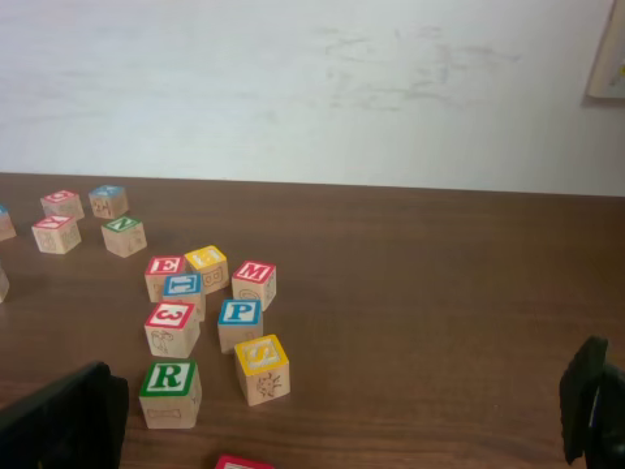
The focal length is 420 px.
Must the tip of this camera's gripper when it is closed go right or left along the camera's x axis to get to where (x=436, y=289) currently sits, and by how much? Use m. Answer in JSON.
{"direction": "right", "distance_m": 0.120}

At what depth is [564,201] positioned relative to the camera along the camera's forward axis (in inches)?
23.49

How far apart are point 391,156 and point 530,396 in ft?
1.255

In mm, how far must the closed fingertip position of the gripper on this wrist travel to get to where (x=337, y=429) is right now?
204

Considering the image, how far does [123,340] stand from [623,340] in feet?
1.372

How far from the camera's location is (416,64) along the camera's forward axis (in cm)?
54.2

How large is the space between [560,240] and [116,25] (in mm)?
614

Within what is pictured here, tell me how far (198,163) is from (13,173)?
0.287m

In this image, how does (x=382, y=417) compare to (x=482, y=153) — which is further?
(x=482, y=153)

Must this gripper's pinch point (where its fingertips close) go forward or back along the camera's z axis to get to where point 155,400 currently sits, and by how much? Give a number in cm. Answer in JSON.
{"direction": "forward", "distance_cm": 16.7}

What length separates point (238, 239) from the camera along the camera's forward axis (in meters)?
0.489

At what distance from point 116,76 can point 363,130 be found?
34.3 centimetres

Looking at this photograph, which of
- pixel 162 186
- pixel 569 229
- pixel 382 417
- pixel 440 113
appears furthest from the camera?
pixel 162 186

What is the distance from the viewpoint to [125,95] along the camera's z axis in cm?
58.2

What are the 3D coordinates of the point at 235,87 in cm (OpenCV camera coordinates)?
(-10.4, -19.7, 56.9)

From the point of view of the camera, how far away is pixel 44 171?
644 mm

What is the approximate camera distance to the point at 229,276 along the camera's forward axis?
42.5 centimetres

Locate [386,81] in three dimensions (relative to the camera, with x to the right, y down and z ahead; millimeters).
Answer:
(98, -202, 554)

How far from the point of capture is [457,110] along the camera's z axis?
1.859 ft

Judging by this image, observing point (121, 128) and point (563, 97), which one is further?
point (121, 128)

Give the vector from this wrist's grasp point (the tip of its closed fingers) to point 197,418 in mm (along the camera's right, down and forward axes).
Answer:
(-78, 88, 187)

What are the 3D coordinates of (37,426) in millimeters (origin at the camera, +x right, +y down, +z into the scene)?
(-43, 30, 66)

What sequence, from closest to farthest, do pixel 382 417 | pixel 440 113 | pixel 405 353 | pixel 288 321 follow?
1. pixel 382 417
2. pixel 405 353
3. pixel 288 321
4. pixel 440 113

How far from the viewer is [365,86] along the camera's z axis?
0.559 m

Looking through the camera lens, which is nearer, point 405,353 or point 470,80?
point 405,353

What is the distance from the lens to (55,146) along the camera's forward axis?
0.624m

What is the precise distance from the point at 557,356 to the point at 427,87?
0.369 m
